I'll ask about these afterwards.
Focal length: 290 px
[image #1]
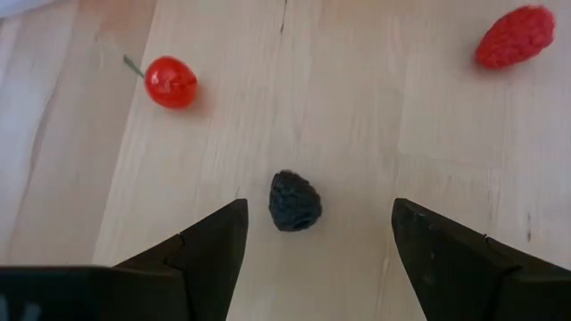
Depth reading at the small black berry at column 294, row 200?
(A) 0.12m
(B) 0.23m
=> (A) 0.12m
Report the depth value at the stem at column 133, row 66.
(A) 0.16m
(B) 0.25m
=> (A) 0.16m
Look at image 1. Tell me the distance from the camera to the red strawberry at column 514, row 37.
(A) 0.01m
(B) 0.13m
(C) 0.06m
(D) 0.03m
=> (B) 0.13m
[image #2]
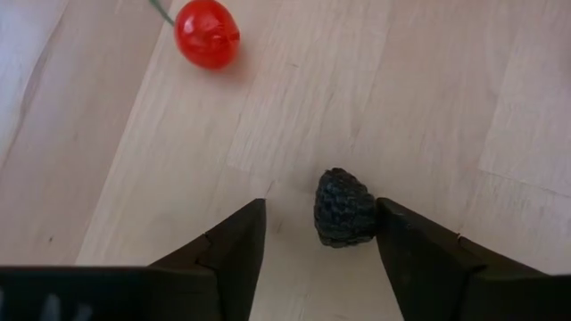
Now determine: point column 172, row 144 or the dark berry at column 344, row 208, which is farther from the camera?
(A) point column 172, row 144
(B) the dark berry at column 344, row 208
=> (A) point column 172, row 144
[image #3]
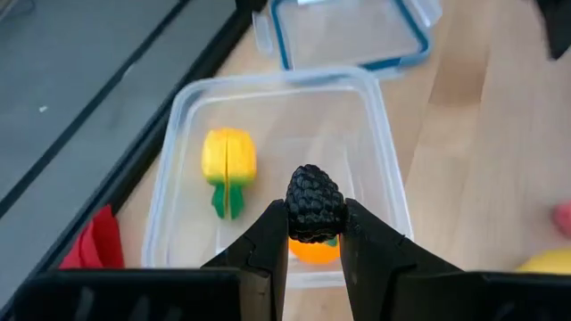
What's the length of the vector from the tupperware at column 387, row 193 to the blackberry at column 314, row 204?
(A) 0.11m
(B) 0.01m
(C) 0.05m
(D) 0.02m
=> (A) 0.11m
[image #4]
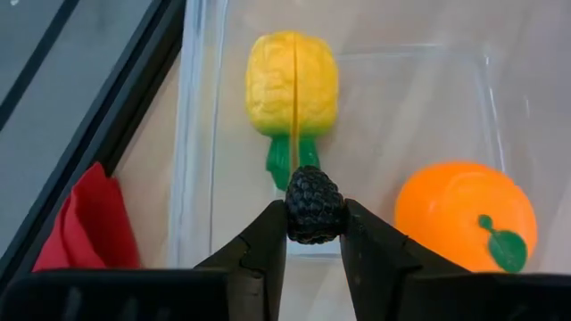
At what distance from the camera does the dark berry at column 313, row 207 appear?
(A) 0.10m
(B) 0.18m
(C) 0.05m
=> (A) 0.10m
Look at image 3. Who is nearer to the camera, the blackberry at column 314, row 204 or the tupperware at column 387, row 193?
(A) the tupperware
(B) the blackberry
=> (B) the blackberry
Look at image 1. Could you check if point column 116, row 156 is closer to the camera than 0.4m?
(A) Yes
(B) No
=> (A) Yes
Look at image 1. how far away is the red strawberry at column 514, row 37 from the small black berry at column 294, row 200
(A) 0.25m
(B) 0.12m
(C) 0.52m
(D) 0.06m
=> (B) 0.12m
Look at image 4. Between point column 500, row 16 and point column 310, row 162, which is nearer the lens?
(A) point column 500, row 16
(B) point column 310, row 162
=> (B) point column 310, row 162
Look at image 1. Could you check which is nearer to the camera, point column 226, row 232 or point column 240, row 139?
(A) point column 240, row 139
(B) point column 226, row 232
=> (B) point column 226, row 232
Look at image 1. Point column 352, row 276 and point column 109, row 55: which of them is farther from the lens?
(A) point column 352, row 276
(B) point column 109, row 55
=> (B) point column 109, row 55
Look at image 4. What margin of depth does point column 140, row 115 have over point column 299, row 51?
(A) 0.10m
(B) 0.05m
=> (B) 0.05m
